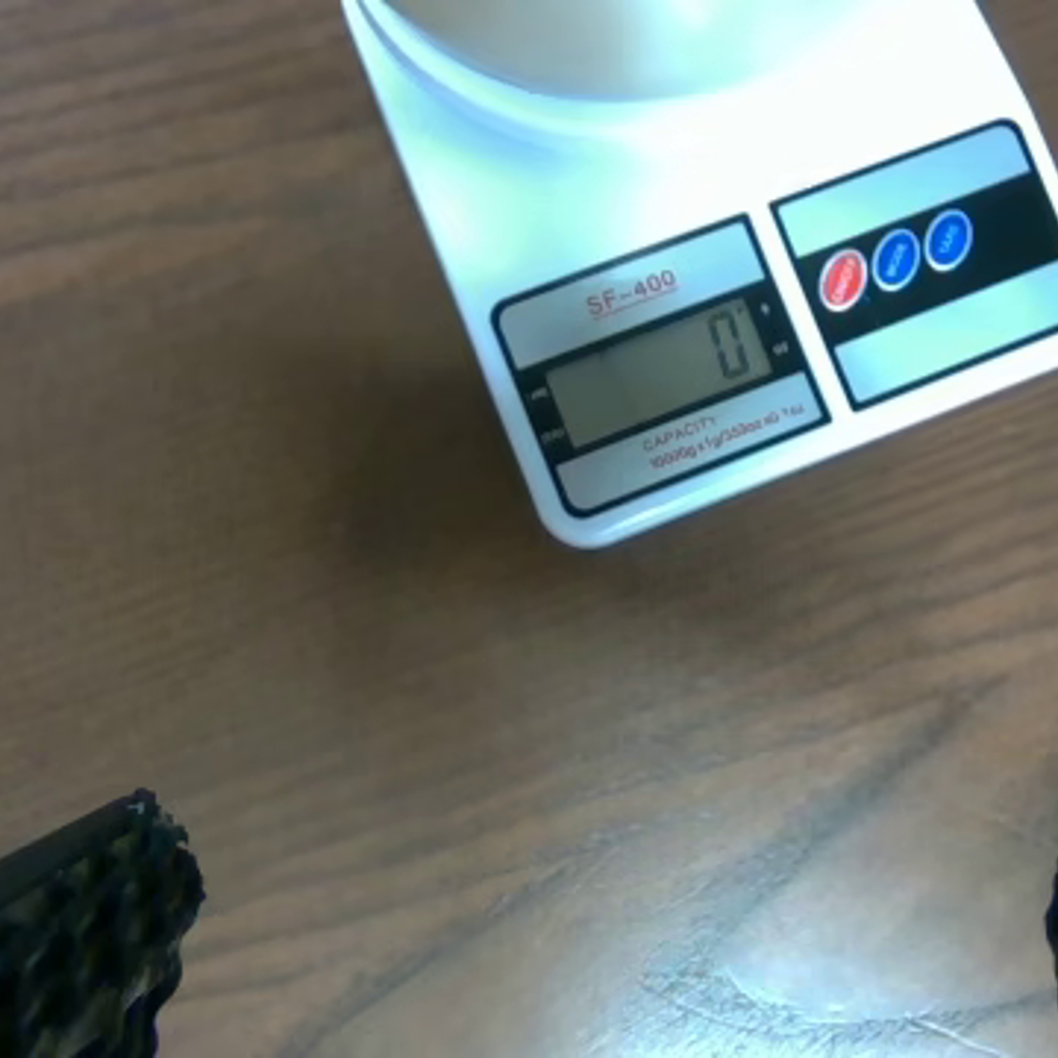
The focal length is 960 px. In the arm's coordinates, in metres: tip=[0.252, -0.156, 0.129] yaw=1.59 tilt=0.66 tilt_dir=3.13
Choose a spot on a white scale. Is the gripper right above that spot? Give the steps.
White scale: pixel (771, 263)
Spot straight below the gripper: (610, 789)
Gap right in the picture ~ 0.036 m
Gap up in the picture ~ 0.124 m
Picture right, in the arm's axes = (cos(yaw), sin(yaw)) = (cos(1.59), sin(1.59)) = (-0.019, 1.000)
Picture up, in the arm's axes = (-sin(yaw), cos(yaw)) = (-1.000, -0.019)
Move = gap right * picture right + gap up * picture up = 0.036 * (-0.019, 1.000) + 0.124 * (-1.000, -0.019) = (-0.125, 0.034) m
New position = tip + move = (0.252, -0.156) + (-0.125, 0.034) = (0.127, -0.122) m
Length of the move = sqrt((-0.125)**2 + 0.034**2) = 0.130 m
Lined up (within 0.02 m)? 0.130 >= 0.02, so no
